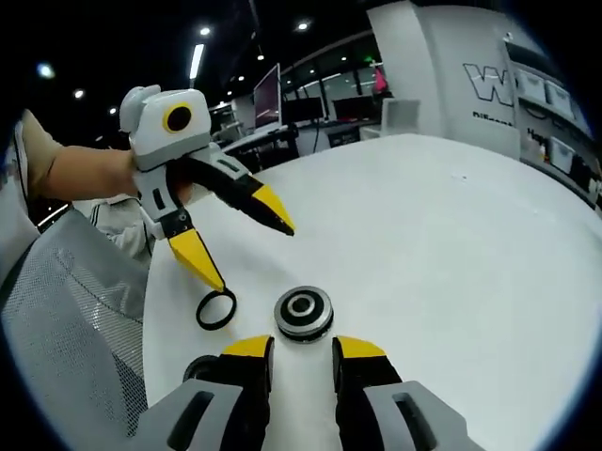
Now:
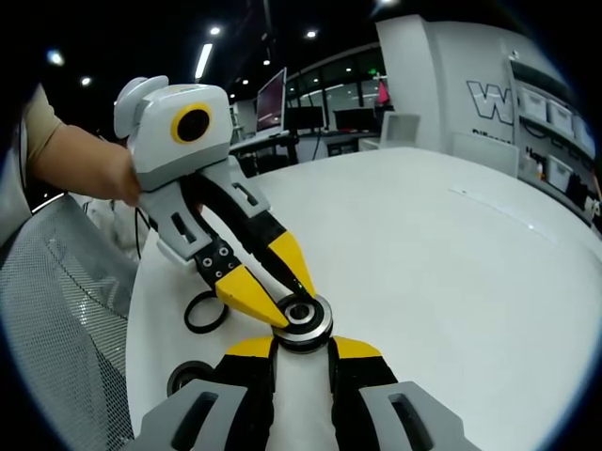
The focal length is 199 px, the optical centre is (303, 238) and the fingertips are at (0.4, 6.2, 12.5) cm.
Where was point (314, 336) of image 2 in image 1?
[315, 327]
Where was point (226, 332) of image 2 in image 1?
[235, 327]
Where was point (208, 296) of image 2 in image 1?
[217, 294]
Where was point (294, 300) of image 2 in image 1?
[296, 293]
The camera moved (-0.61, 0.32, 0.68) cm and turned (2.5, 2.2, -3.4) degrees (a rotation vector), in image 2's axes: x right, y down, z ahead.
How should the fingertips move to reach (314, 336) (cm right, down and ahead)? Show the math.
Same point in image 1: (315, 327)
Lens distortion: small
Corrected for the turn = (315, 327) rotated by (-2.5, -2.2, 3.4) degrees = (302, 338)
Shift in x = 302 - 314 = -12 px
Pixels from centre = 302 - 303 = -1 px
Depth = (focal length · move right - pixels from centre · move ahead) / shift = (199 · (-0.61) - (-1) · 0.68) / (-12) = (-121.39 - (-0.68)) / (-12) = -120.71 / (-12) = 10.1 cm
Right of the camera ≈ 0.6 cm
Down from the camera ≈ 5.5 cm
Offset = (right, down, depth) - fingertips = (0.6, 5.5, 10.1) - (0.4, 6.2, 12.5) = (0.2, -0.7, -2.4) cm
Between the fingers? maybe
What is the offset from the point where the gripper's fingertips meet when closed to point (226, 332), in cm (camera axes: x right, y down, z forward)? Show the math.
Same point in image 1: (235, 327)
Lens distortion: too large to triangulate
Depth ≈ 13.5 cm
Right of the camera ≈ -6.0 cm
Down from the camera ≈ 7.3 cm
Offset = (right, down, depth) - fingertips = (-6.0, 7.3, 13.5) - (0.4, 6.2, 12.5) = (-6.4, 1.1, 1.0) cm
Between the fingers? no
